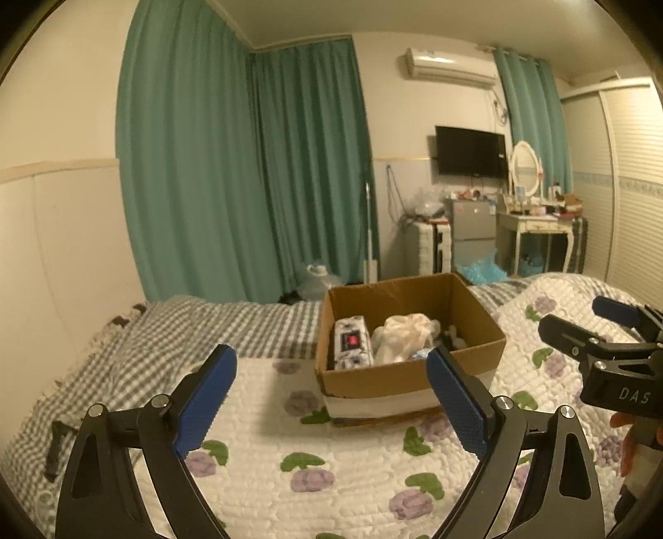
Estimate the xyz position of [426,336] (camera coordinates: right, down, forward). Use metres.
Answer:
(0.129, 0.076, 0.315)

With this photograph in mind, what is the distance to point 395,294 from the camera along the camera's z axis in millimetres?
407

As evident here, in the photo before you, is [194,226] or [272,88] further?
[272,88]

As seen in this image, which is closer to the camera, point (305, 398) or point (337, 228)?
point (305, 398)

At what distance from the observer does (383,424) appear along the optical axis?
0.288 metres

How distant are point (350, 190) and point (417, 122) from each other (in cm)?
86.4

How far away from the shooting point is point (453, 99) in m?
1.653

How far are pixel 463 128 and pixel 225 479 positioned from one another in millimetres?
2460

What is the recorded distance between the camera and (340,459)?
0.248m

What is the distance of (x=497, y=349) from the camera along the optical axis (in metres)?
0.232

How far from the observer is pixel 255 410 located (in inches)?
12.41

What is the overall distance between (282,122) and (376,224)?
123.1 cm

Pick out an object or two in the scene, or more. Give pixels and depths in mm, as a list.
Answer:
- brown cardboard box [414, 379]: 242 mm
- grey checked sheet [207, 332]: 507 mm
- patterned pack [352, 342]: 309 mm

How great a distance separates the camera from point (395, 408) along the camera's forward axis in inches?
10.25

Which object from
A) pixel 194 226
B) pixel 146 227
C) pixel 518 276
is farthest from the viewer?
pixel 518 276

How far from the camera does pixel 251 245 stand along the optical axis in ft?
5.699

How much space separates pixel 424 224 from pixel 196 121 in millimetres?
1584

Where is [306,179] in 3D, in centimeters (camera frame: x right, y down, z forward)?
(-18.5, -85.2, 208.1)
